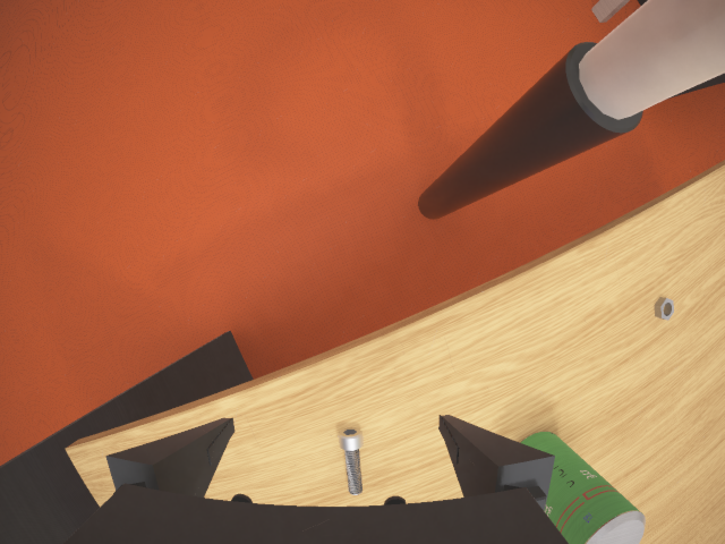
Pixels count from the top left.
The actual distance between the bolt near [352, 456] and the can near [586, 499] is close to 6.7 inches.
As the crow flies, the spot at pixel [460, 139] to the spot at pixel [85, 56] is 57.5 inches.
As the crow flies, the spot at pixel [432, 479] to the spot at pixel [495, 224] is 35.6 inches.
